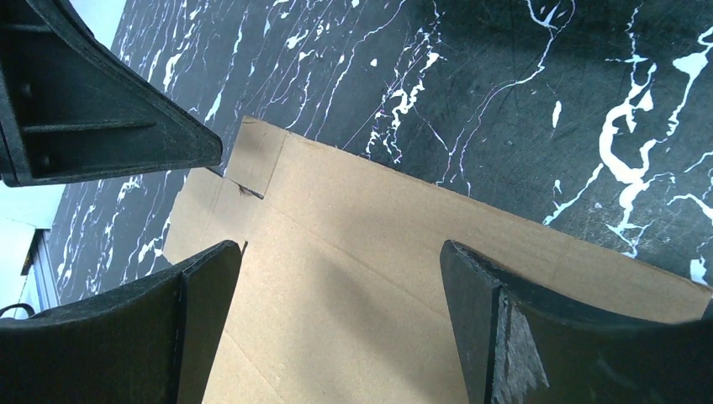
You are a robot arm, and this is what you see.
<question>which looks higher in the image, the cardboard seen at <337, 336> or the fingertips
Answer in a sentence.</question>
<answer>The fingertips are higher in the image.</answer>
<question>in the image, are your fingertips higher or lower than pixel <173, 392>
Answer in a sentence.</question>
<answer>In the image, the fingertips appear higher than pixel <173, 392>.</answer>
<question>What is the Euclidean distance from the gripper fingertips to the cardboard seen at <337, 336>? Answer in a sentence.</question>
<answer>The distance separating the cardboard seen at <337, 336> from the fingertips is 5.9 cm.</answer>
